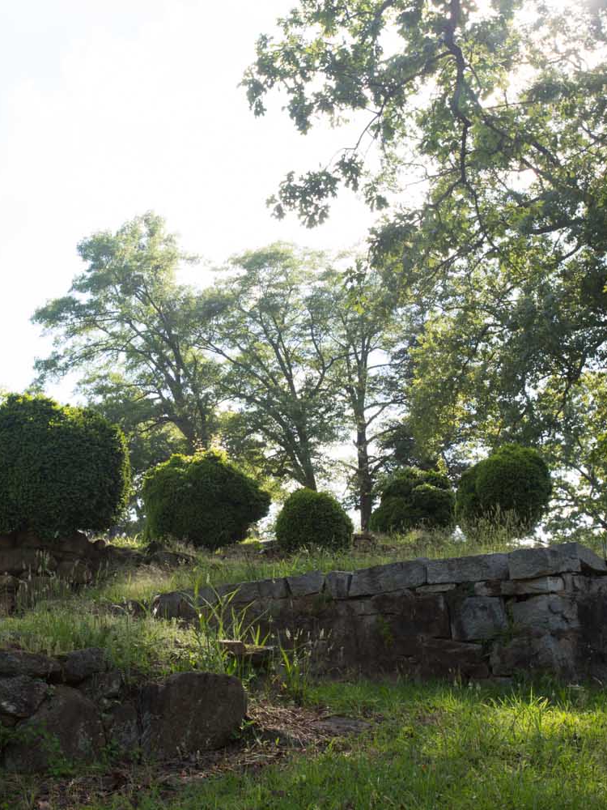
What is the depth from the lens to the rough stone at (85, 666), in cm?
463.7
